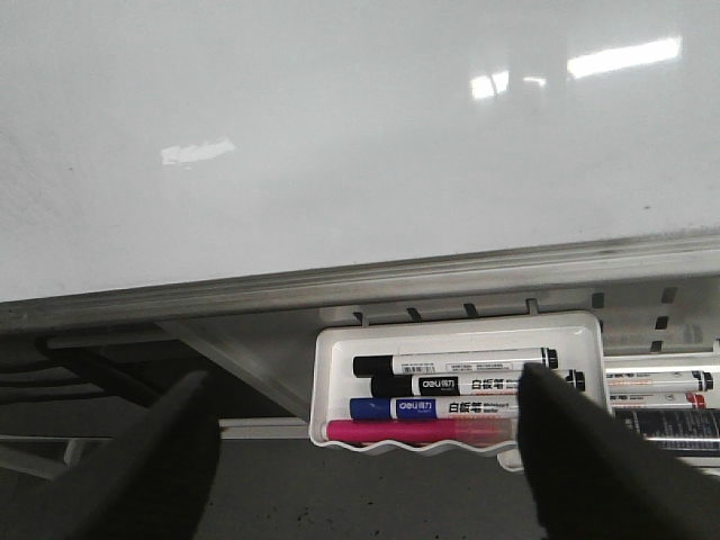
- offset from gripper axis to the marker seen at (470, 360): 0.077 m to the right, 0.132 m down
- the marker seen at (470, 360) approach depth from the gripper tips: 0.237 m
